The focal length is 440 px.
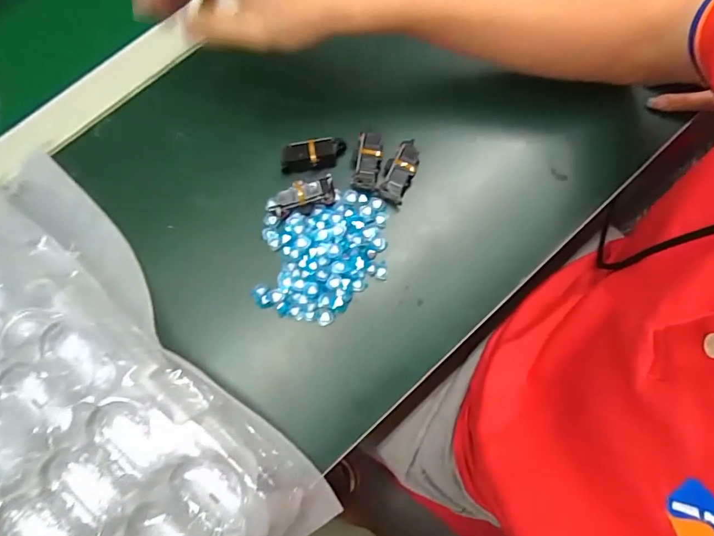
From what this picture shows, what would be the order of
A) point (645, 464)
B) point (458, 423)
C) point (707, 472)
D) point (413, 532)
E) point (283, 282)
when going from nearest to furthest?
point (707, 472) → point (645, 464) → point (283, 282) → point (458, 423) → point (413, 532)

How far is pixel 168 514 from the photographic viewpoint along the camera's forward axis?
290mm

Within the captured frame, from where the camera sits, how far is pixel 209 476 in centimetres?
29.7

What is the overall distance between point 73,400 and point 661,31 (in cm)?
47.7

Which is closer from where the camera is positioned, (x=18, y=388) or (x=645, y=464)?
(x=645, y=464)

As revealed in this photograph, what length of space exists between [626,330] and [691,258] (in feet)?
0.20

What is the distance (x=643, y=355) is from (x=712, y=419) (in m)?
0.06

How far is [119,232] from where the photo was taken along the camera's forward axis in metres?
0.36

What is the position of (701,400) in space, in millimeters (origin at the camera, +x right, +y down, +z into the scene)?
(157, 60, 195)

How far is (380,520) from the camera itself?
0.69 metres

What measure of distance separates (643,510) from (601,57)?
304 mm

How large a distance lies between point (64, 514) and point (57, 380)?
0.281 ft

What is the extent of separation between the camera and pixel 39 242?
0.33 metres

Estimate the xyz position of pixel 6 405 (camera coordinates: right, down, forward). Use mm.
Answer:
(-238, 94, 304)

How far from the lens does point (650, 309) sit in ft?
0.85

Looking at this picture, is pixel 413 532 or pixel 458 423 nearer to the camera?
pixel 458 423

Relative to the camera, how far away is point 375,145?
360mm

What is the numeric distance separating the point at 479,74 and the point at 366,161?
0.452 ft

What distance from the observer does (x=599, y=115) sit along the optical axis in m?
0.40

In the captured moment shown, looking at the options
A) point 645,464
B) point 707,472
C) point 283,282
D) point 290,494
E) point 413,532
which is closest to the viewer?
point 707,472

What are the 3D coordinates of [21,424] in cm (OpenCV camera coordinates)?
(-22.6, 10.5, 30.2)

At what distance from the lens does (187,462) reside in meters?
0.30
